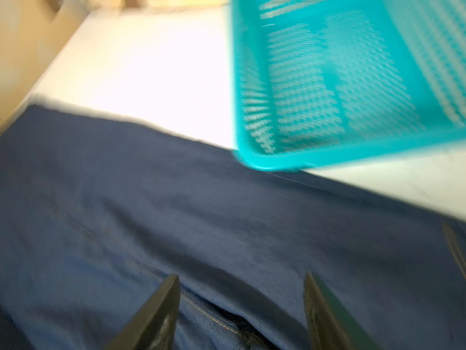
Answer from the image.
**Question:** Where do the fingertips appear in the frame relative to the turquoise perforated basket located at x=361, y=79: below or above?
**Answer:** In the frame, the fingertips are below the turquoise perforated basket located at x=361, y=79.

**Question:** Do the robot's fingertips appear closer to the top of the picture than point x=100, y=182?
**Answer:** No.

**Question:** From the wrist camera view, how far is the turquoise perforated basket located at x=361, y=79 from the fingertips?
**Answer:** Estimated at 31.1 cm.

